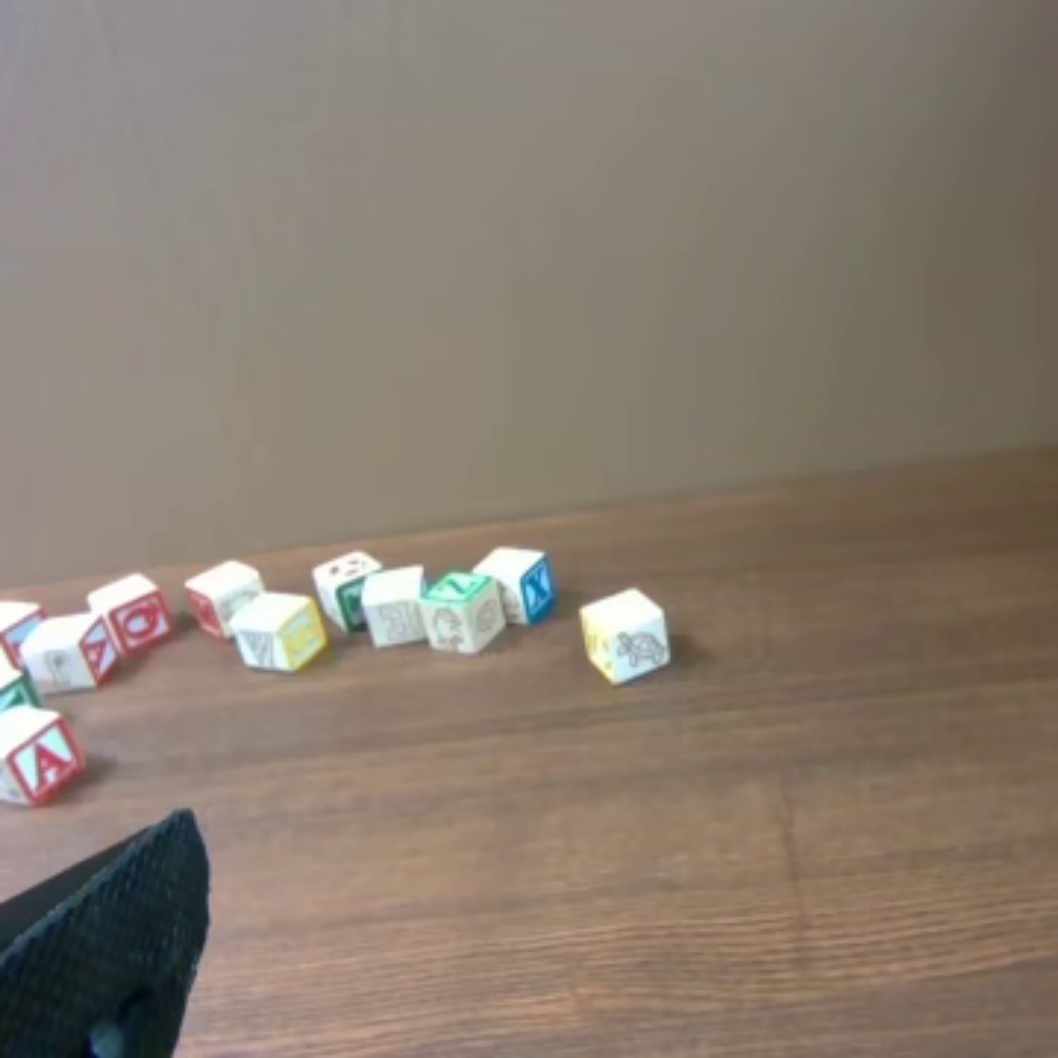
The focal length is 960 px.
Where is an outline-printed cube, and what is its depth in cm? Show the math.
Position in the image: (462, 612)
Opposite edges: (421, 614), (501, 614)
Span in pixels = 501 − 421 = 80 px
Actual span ≈ 4.0 cm
Distance = focal length × actual span / span in pixels = 960 × 4.0 / 80 = 48.0 cm
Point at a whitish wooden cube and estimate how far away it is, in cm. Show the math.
Position in the image: (280, 627)
Opposite edges: (233, 631), (324, 631)
Span in pixels = 324 − 233 = 91 px
Actual span ≈ 4.5 cm
Distance = focal length × actual span / span in pixels = 960 × 4.5 / 91 = 47.5 cm
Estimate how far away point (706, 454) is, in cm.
63.3
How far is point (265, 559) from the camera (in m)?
0.623
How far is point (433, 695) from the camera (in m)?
0.459
